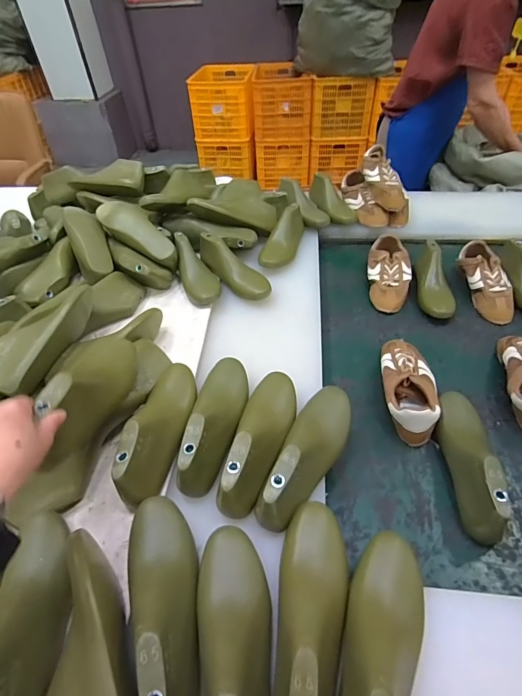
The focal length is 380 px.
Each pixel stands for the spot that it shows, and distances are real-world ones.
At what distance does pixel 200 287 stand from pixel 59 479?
0.460 m

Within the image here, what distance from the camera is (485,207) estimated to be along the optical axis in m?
1.193

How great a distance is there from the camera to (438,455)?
0.609 m

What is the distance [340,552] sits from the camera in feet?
1.470

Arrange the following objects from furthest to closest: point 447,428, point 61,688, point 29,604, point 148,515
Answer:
point 447,428 > point 148,515 > point 29,604 > point 61,688

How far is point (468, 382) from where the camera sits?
71.9 cm

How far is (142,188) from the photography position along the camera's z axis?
94.5cm

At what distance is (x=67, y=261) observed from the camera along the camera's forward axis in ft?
2.849

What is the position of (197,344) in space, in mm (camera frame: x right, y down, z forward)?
(-124, -7, 729)

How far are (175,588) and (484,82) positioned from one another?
1.480 m

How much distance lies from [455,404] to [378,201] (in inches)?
24.16

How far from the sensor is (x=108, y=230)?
883 mm

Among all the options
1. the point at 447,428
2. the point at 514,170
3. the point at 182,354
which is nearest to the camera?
the point at 447,428

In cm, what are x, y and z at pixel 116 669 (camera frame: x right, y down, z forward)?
(-13.6, 30.4, 35.5)

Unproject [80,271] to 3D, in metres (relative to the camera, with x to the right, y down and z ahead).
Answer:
(-0.425, -0.180, 0.883)

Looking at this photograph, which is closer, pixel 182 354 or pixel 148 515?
pixel 148 515

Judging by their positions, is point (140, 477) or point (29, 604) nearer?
point (29, 604)

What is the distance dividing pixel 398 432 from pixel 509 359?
0.839 ft

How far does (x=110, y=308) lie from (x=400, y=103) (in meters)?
1.233

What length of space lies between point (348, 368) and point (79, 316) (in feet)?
1.694

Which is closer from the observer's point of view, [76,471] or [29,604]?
[29,604]

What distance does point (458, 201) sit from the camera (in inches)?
49.12

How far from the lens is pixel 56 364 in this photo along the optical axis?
25.41 inches
